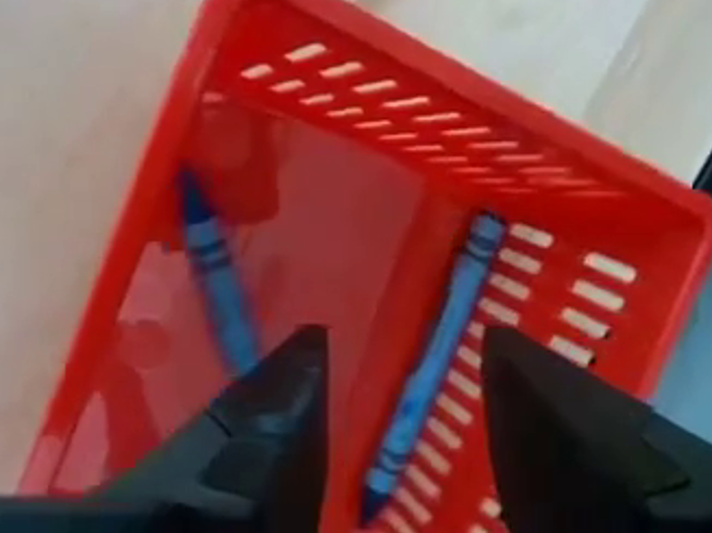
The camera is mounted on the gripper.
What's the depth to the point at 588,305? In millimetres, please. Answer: 161 millimetres.
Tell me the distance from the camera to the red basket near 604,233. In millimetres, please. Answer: 161 millimetres.
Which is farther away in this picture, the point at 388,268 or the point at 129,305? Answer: The point at 388,268.
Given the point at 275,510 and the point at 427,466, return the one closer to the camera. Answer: The point at 275,510.
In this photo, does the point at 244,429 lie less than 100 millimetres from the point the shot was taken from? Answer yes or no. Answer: Yes.
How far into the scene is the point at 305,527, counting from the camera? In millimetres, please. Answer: 81 millimetres.
